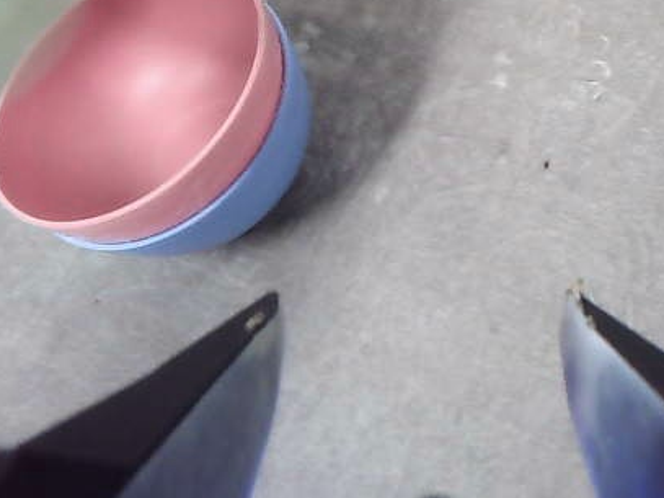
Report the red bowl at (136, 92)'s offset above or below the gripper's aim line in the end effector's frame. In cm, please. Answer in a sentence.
The up/down offset of the red bowl at (136, 92) from the tool axis, in the end effector's frame, is 3.5 cm down.
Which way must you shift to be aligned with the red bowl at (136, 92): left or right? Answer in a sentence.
For the red bowl at (136, 92), it's left.
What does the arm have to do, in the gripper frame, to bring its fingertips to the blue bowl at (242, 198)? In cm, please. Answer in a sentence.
You'd move 7.9 cm left, 5.5 cm down and 17.9 cm forward.
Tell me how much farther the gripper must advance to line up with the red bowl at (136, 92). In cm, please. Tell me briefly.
28.1 cm.
